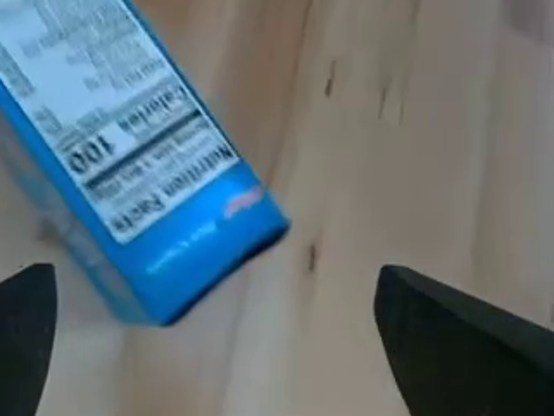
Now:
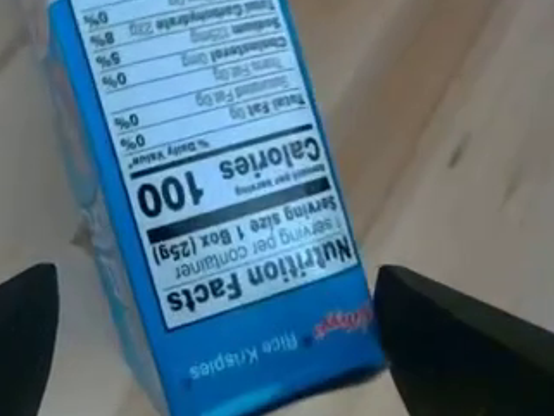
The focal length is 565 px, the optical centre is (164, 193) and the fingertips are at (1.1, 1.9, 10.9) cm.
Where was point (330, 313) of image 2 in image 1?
[231, 198]
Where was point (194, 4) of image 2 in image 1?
[63, 22]
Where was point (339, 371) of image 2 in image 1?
[255, 240]
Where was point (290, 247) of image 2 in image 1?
[187, 163]
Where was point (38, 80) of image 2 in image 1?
out of view
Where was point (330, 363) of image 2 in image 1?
[246, 235]
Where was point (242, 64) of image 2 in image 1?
[111, 52]
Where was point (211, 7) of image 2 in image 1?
[76, 20]
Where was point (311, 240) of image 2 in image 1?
[200, 153]
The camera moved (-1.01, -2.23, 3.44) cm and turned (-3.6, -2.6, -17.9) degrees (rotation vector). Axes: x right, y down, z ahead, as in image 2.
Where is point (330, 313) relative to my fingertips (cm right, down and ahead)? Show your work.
In image 1: (231, 198)
Lens distortion: small
Corrected for the turn = (231, 198) rotated by (3.6, 2.6, 17.9) degrees = (257, 187)
Parallax in y = 187 - 313 = -126 px
Pixels from centre = 187 - 193 = -6 px
Depth = (focal length × move down - pixels from centre × move ahead) / parallax = (565 × (-2.23) - (-6) × 3.44) / (-126) = (-1259.95 - (-20.64)) / (-126) = -1239.31 / (-126) = 9.8 cm
Right of the camera = (x - centre x) × depth / focal length = (330 - 164) × 9.8 / 565 = 2.9 cm
Down from the camera = (y - centre y) × depth / focal length = (313 - 193) × 9.8 / 565 = 2.1 cm
From the fingertips = (right, down, depth) - fingertips = (2.9, 2.1, 9.8) - (1.1, 1.9, 10.9) = (1.8, 0.2, -1.1) cm
Would the fingertips close on that exact spot? yes
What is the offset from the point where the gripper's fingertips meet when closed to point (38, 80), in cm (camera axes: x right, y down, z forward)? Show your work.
In image 1: out of view, so can't triangulate
Depth by eye ≈ 16.1 cm
Right of the camera = (x - centre x) × depth / focal length = (38 - 164) × 16.1 / 565 = -3.6 cm
Down from the camera = (y - centre y) × depth / focal length = (80 - 193) × 16.1 / 565 = -3.2 cm
From the fingertips = (right, down, depth) - fingertips = (-3.6, -3.2, 16.1) - (1.1, 1.9, 10.9) = (-4.7, -5.1, 5.2) cm
Would the fingertips close on that exact spot? no
